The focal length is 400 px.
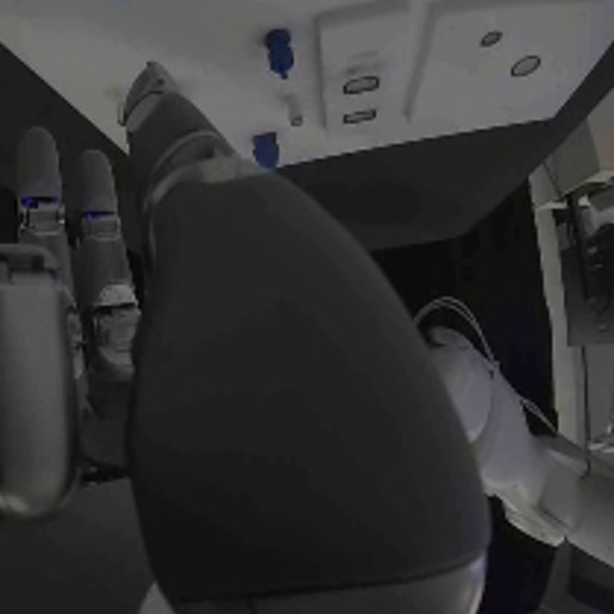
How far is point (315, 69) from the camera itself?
0.23m

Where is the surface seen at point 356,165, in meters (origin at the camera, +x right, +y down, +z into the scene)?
(0.053, -0.111, 0.394)

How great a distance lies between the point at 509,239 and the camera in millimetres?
1529

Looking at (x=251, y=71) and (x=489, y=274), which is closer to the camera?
(x=251, y=71)

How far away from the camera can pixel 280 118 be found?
0.928 feet

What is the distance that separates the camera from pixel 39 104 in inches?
7.87

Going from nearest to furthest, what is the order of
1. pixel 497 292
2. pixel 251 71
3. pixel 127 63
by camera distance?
pixel 127 63 < pixel 251 71 < pixel 497 292

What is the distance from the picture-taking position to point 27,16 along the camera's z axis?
133 millimetres

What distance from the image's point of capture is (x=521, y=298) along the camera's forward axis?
4.932 ft

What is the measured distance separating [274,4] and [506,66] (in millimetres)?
168

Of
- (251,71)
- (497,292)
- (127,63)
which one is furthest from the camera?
(497,292)

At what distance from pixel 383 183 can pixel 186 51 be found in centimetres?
29.9

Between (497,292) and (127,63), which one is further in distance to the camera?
(497,292)

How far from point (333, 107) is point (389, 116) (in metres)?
0.06

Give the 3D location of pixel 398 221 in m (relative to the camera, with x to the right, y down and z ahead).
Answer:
(0.143, -0.101, 0.615)

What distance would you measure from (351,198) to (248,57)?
0.28 meters

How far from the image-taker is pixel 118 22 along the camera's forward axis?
6.23 inches

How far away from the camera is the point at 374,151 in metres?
0.36

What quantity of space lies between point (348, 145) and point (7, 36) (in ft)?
0.90

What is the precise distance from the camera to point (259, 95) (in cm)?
24.9

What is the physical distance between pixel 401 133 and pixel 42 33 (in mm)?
281

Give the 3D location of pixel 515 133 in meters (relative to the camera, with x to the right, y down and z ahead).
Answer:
(0.216, -0.127, 0.368)
